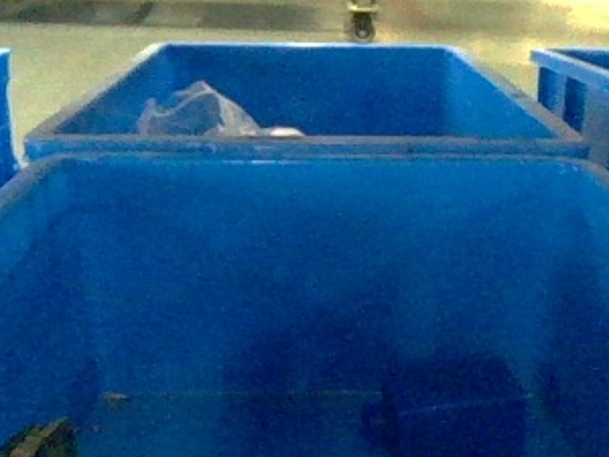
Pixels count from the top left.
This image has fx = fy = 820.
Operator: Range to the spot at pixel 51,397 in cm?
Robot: 43.9 cm
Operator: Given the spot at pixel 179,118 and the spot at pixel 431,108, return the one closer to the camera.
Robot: the spot at pixel 179,118
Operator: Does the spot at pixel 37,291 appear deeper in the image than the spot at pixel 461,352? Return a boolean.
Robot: false
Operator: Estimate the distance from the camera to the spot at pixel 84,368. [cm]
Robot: 49.2 cm
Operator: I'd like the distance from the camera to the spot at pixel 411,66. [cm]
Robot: 92.7 cm
